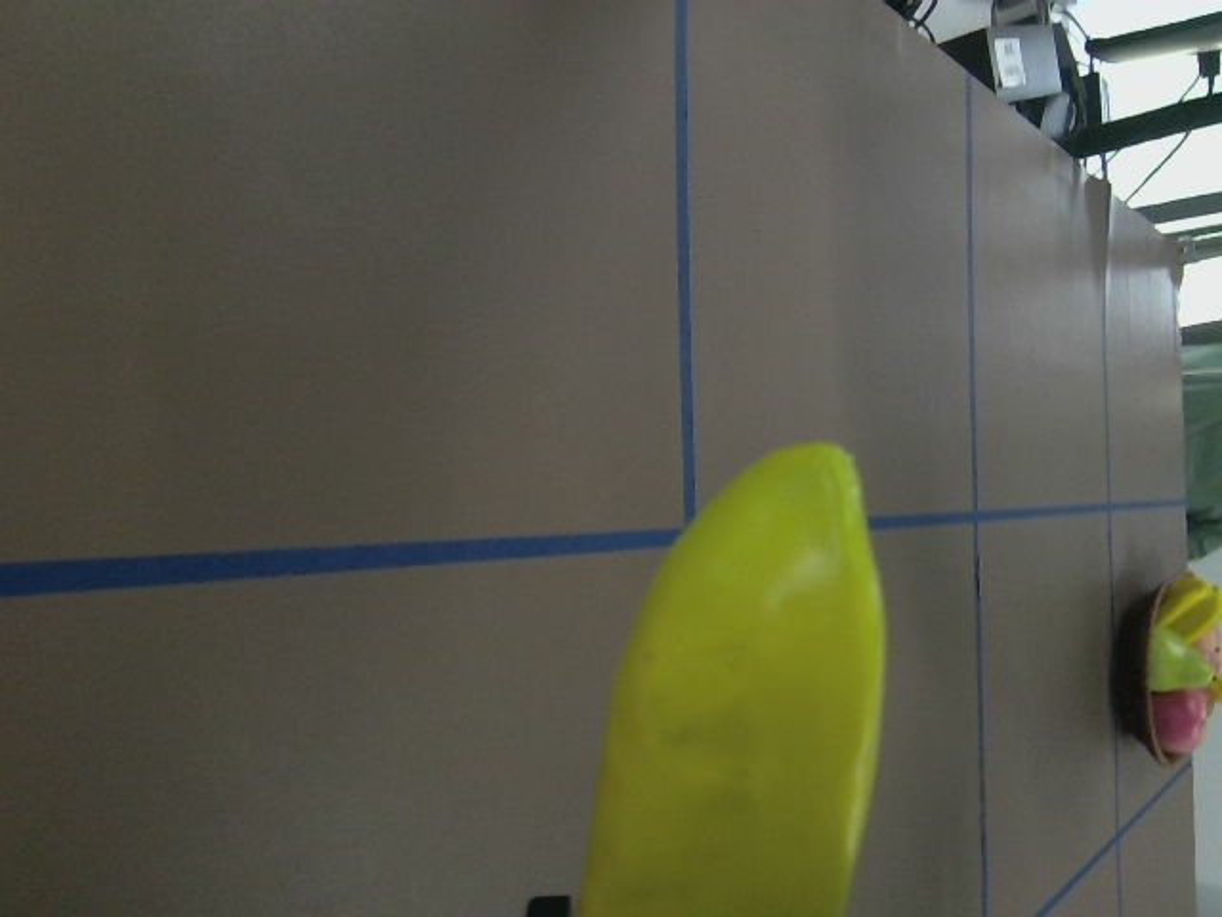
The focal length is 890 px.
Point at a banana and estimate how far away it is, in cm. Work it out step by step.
Position in the image: (739, 753)
Endpoints: (621, 667), (881, 708)
Size in pixels = sqrt((881 - 621)^2 + (708 - 667)^2) = 263 px
True size: about 4.1 cm
Depth = focal length * true size / size in pixels = 890 * 4.1 / 263 = 13.9 cm
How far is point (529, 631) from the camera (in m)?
0.41
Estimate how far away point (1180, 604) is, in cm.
104.3
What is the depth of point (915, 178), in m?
0.70
